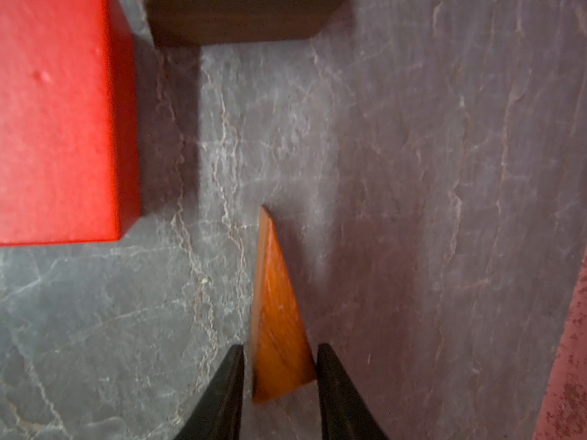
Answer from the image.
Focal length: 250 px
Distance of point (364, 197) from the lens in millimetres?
127 millimetres
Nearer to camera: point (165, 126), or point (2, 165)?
point (2, 165)
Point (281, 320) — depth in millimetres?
84 millimetres
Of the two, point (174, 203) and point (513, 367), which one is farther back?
point (513, 367)
